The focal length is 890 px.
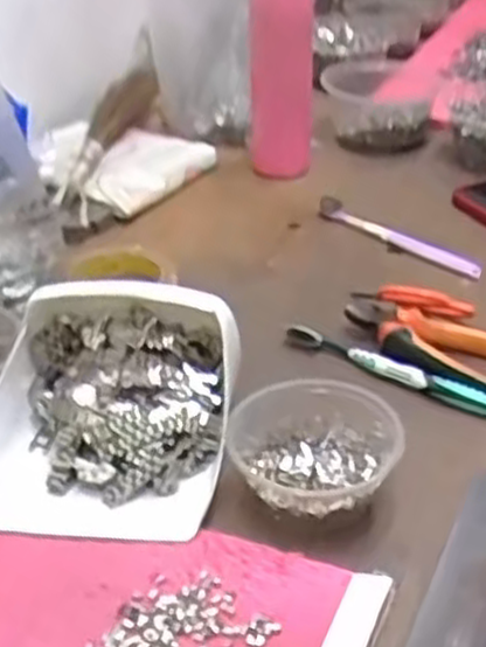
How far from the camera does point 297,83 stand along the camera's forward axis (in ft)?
3.052

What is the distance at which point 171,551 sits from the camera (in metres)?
0.511

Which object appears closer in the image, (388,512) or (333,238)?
(388,512)

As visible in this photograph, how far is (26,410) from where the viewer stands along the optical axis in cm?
61.0

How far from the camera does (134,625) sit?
464 millimetres

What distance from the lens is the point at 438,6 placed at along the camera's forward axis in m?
1.492

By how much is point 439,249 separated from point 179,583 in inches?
16.58

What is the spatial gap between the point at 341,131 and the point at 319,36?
0.222 meters

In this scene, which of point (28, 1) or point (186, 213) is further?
point (28, 1)

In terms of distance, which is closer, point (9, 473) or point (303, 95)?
point (9, 473)

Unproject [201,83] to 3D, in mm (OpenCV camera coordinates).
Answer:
(-42, -252, 999)

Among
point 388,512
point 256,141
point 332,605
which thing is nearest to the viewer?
point 332,605

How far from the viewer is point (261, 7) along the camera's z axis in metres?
0.900

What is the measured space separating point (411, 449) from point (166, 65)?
57.8 cm

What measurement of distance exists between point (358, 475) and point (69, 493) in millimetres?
179

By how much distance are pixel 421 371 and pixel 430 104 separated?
1.603ft

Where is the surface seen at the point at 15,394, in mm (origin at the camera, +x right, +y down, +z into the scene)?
(-152, 49, 609)

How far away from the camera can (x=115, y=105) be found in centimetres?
107.1

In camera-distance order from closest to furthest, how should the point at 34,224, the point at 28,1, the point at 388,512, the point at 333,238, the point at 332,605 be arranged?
the point at 332,605 → the point at 388,512 → the point at 34,224 → the point at 333,238 → the point at 28,1

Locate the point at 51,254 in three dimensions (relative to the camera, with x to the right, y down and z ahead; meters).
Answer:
(-0.152, -0.053, 0.743)

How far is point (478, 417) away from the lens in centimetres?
61.7

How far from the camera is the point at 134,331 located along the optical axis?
0.613 m

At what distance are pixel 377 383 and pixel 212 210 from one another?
31.0 cm
